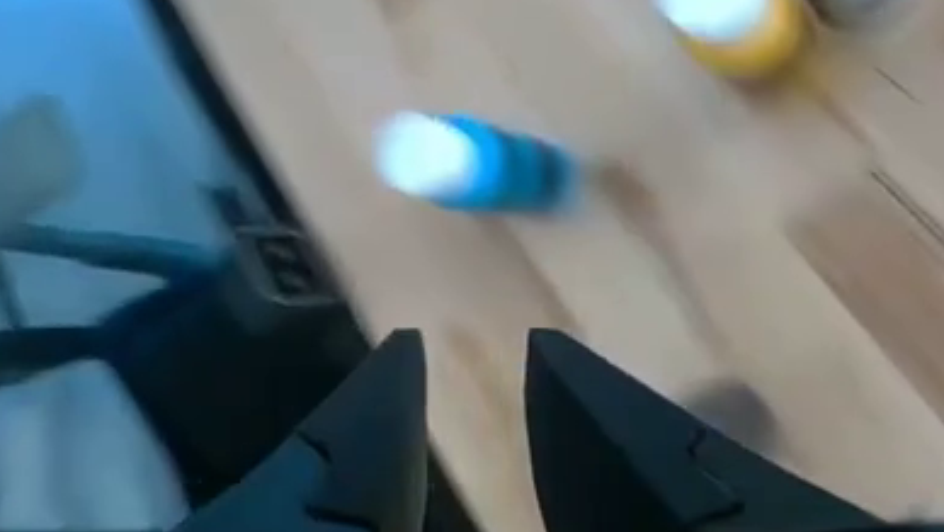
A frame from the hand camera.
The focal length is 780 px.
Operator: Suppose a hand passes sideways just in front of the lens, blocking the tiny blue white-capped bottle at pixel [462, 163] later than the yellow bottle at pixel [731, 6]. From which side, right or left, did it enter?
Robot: right
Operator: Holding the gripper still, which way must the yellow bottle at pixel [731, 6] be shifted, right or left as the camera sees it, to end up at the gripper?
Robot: left
